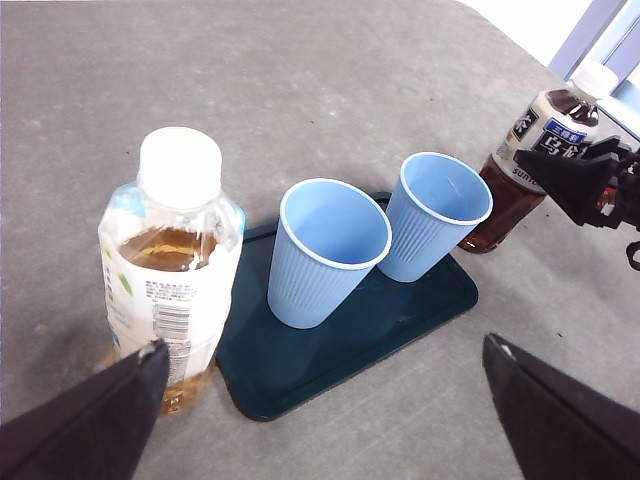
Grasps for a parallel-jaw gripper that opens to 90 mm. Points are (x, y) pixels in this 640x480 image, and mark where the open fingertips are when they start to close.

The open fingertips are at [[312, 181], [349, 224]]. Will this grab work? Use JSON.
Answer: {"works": false, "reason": "finger_hits_object"}

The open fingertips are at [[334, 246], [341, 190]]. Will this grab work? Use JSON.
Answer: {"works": true}

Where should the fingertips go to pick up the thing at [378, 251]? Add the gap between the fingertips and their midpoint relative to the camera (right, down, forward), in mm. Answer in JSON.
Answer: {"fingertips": [[265, 244], [382, 264]], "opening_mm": 90, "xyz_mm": [-1, 11, 334]}

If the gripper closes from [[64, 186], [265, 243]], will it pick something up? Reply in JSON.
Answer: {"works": true}

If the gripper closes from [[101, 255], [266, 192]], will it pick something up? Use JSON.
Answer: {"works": true}

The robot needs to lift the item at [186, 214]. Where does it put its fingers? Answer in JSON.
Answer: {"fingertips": [[68, 204], [270, 225]]}

